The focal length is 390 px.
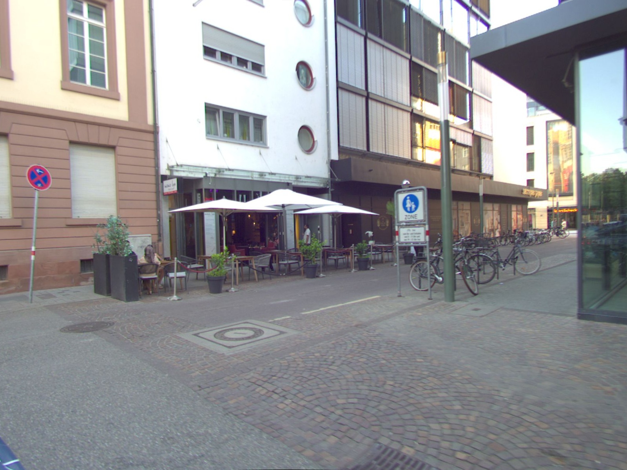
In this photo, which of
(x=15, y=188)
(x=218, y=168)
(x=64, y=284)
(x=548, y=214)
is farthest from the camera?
(x=548, y=214)

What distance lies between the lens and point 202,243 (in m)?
14.6

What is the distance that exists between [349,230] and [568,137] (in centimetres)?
5542

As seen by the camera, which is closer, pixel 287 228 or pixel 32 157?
pixel 32 157

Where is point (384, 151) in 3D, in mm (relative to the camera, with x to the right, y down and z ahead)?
(3897, -4486, 21905)

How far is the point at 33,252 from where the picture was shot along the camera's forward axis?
10.0 m

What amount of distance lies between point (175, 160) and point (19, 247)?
5.25 m

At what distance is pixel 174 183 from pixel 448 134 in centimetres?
836

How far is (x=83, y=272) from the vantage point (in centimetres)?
1104

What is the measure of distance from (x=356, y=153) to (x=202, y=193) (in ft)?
29.0

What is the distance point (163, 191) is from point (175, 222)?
2799mm

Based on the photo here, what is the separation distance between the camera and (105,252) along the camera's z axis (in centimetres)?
950

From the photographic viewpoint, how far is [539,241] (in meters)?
28.6

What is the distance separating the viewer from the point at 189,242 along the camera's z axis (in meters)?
17.4

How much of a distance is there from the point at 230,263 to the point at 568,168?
213 feet

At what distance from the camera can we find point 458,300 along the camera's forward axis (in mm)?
7309

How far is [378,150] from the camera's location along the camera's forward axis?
21455 millimetres

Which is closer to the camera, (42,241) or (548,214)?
(42,241)

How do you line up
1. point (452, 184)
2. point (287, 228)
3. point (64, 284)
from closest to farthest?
1. point (452, 184)
2. point (64, 284)
3. point (287, 228)

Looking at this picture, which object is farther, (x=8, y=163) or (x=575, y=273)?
(x=575, y=273)

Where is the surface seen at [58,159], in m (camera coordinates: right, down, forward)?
(-7.11, -2.05, 10.48)

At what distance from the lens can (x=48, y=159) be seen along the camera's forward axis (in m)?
10.3

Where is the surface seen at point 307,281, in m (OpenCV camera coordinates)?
(-0.20, 1.30, 11.43)
